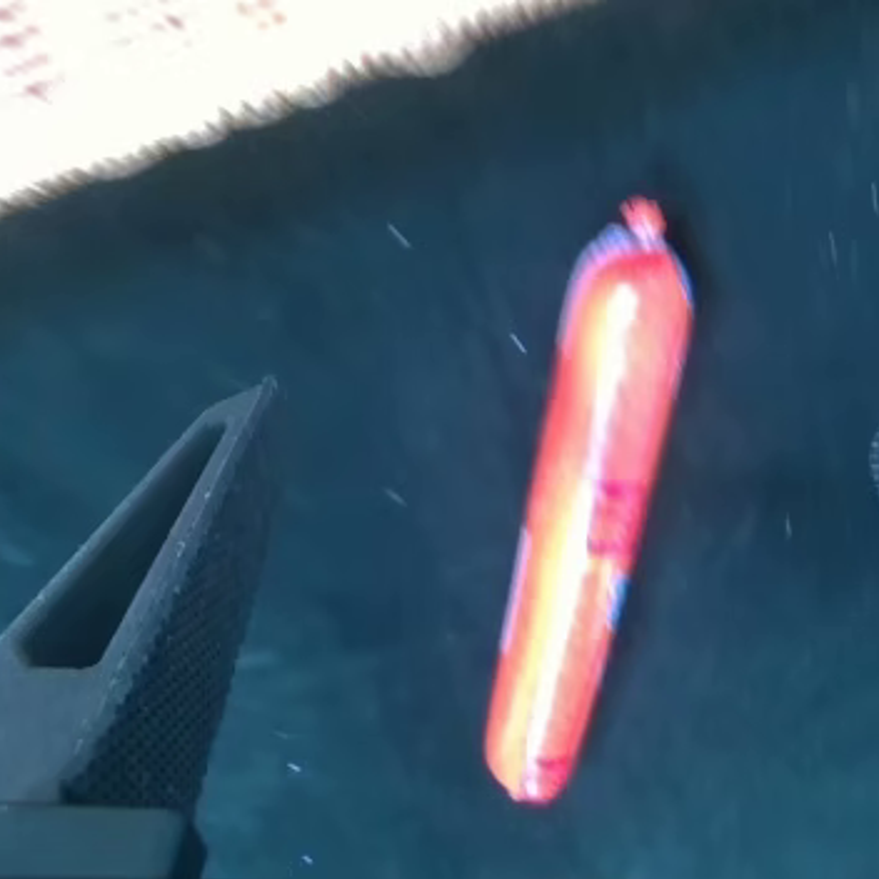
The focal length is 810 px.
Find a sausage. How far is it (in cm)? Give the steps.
Pixel: (593, 500)
Opposite edges: (530, 490), (645, 512)
Apparent span = sqrt((645 - 530)^2 + (512 - 490)^2) = 117 px
Physical span: about 2.9 cm
Depth = focal length * physical span / apparent span = 810 * 2.9 / 117 = 20.1 cm
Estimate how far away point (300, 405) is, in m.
0.212
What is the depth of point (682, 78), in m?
0.174
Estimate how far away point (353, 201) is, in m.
0.188
